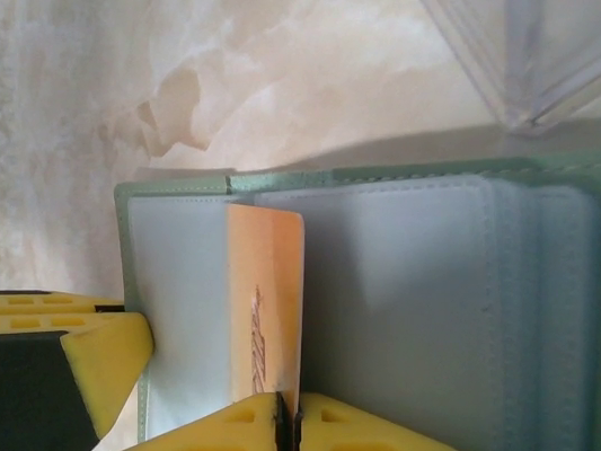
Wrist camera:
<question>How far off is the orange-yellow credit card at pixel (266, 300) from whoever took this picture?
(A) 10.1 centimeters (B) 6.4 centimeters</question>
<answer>A</answer>
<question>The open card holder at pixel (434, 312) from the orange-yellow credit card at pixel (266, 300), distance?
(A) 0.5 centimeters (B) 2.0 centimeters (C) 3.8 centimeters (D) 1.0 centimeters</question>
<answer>C</answer>
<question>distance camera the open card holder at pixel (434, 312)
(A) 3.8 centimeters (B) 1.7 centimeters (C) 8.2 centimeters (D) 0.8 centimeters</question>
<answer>C</answer>
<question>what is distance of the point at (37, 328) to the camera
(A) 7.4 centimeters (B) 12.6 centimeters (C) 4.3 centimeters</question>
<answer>B</answer>
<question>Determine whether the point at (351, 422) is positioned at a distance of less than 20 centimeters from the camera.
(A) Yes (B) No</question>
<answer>A</answer>
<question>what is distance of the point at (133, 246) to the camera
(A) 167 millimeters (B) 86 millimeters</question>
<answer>A</answer>
